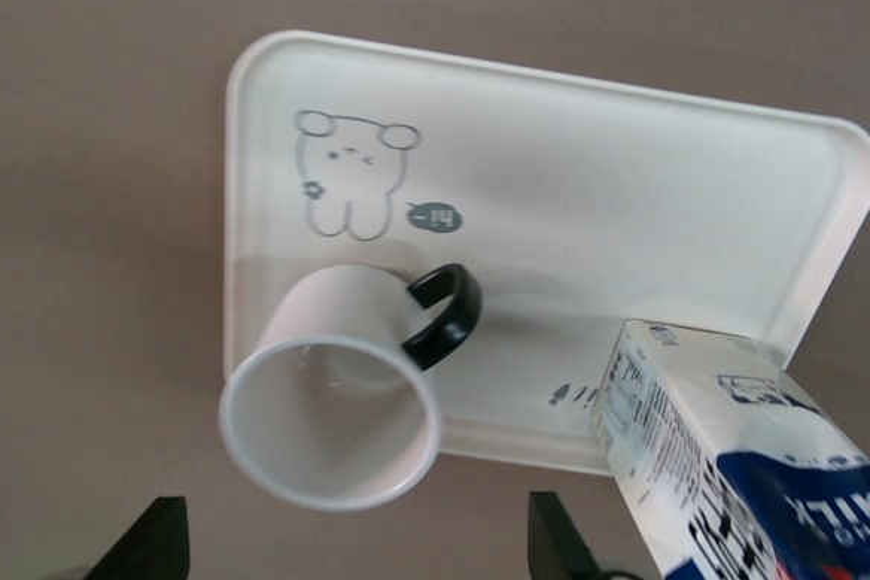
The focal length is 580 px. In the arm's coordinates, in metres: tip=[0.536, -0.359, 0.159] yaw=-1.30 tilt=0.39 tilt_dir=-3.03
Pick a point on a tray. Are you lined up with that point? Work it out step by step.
Tray: pixel (599, 203)
Spot straight below the gripper: (385, 343)
Error right in the picture ≈ 0.102 m
Error up in the picture ≈ 0.036 m
Picture right, in the arm's axes = (cos(yaw), sin(yaw)) = (cos(-1.30), sin(-1.30)) = (0.267, -0.964)
Picture up, in the arm's axes = (-sin(yaw), cos(yaw)) = (0.964, 0.267)
Move = error right × picture right + error up × picture up = 0.102 × (0.267, -0.964) + 0.036 × (0.964, 0.267) = (0.062, -0.089) m
New position = tip + move = (0.536, -0.359) + (0.062, -0.089) = (0.598, -0.448) m
Length of the move = √(0.062² + (-0.089)²) = 0.108 m
Lined up (within 0.02 m)? 0.108 ≥ 0.02, so no
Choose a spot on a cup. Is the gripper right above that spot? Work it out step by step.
Cup: pixel (328, 415)
Spot straight below the gripper: (385, 343)
Error right in the picture ≈ -0.036 m
Error up in the picture ≈ -0.069 m
Picture right, in the arm's axes = (cos(yaw), sin(yaw)) = (cos(-1.30), sin(-1.30)) = (0.267, -0.964)
Picture up, in the arm's axes = (-sin(yaw), cos(yaw)) = (0.964, 0.267)
Move = error right × picture right + error up × picture up = -0.036 × (0.267, -0.964) + (-0.069) × (0.964, 0.267) = (-0.076, 0.016) m
New position = tip + move = (0.536, -0.359) + (-0.076, 0.016) = (0.460, -0.343) m
Length of the move = √((-0.076)² + 0.016²) = 0.078 m
Lined up (within 0.02 m)? 0.078 ≥ 0.02, so no
